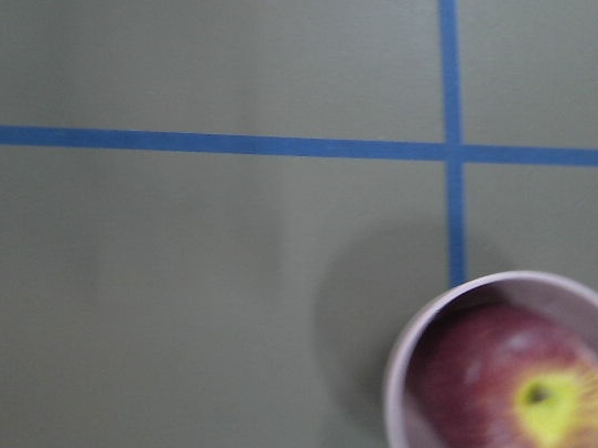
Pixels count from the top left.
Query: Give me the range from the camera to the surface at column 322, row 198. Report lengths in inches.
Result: 10.6 in from the camera.
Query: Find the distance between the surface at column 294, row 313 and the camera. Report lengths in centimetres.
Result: It's about 26.5 cm away.
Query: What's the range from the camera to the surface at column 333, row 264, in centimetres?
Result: I'd estimate 26.8 cm.
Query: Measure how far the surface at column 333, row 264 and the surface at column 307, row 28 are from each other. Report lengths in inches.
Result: Straight line: 5.0 in.
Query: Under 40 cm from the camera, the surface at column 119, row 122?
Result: yes
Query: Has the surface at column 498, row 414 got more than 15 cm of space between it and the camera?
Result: yes
